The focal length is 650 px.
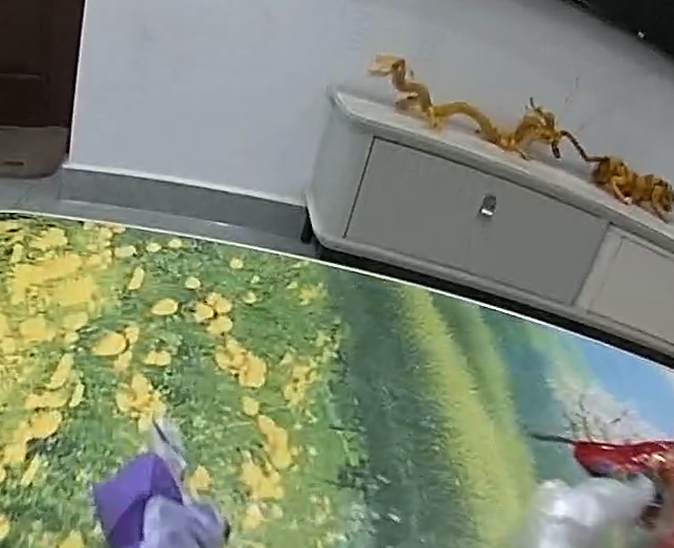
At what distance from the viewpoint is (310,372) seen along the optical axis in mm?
289

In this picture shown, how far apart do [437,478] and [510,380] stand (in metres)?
0.110

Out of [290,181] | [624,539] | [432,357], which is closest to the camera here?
[624,539]

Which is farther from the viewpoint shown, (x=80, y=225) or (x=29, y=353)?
(x=80, y=225)

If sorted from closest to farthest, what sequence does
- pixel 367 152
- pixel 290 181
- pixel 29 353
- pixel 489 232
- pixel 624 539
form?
pixel 624 539
pixel 29 353
pixel 367 152
pixel 489 232
pixel 290 181

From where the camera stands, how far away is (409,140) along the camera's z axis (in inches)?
50.20

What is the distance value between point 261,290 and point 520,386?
0.492ft

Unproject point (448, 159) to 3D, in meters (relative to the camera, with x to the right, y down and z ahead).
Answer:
(0.231, -0.239, 1.297)

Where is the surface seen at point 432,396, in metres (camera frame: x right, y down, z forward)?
(0.046, 0.056, 0.303)

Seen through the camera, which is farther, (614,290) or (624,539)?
(614,290)

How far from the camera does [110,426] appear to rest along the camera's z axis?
0.221 meters

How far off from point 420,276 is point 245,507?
52.33 inches

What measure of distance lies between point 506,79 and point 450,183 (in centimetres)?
41.8

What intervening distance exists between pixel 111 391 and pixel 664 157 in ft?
5.844

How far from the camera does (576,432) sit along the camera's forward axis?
1.051ft

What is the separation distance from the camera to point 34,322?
0.266m

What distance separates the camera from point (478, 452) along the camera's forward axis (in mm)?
276

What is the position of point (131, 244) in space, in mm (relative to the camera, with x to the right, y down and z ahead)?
(-116, -19, 357)

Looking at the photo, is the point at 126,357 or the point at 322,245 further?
the point at 322,245

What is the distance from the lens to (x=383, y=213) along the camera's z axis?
4.389ft

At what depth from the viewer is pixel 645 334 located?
1537mm

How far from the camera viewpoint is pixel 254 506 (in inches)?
8.15

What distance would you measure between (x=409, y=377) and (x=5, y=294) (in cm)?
20.0
